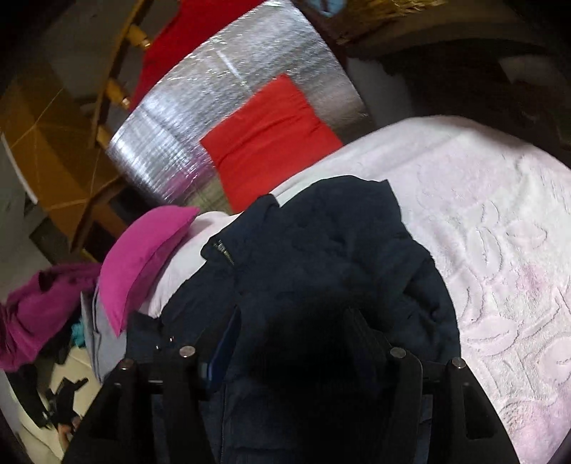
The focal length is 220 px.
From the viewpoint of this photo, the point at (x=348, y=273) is 20 centimeters away.
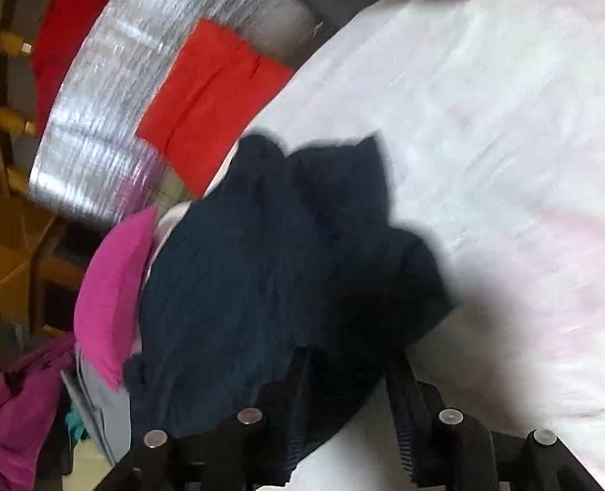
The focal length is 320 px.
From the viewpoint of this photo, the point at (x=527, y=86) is 17 centimeters away.
